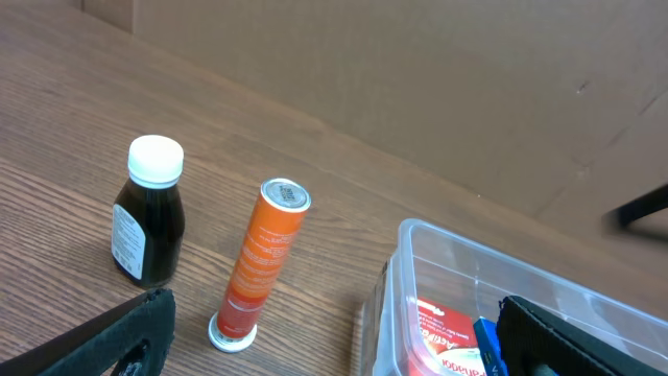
1. What distance lies between the container at (x=444, y=269) and the tips of the gripper? Use cm. Format: JSON
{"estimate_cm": 22.5}
2. What's the planar correction from the current tool axis to the white cap at (x=157, y=151)? Use cm. Format: JSON Positive means left and up.
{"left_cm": 10.8, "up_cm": 0.2}
3. Sideways, where's the bottle at (x=149, y=219) compared to the fingertips? Use cm. Format: JSON Positive means left.
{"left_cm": 11.8}
4. By how much should the gripper move forward to bring its tips level with the bottle at (x=149, y=219)? Use cm. Format: JSON
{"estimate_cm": 11.3}
5. From this vantage point, how far off is the white cap at (x=157, y=151)? Use cm. Format: JSON
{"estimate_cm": 20.5}
